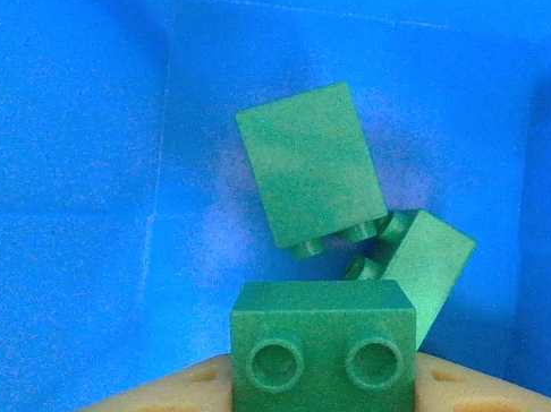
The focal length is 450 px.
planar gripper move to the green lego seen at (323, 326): 0.00m right / 0.02m up
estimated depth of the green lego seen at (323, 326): 0.07m
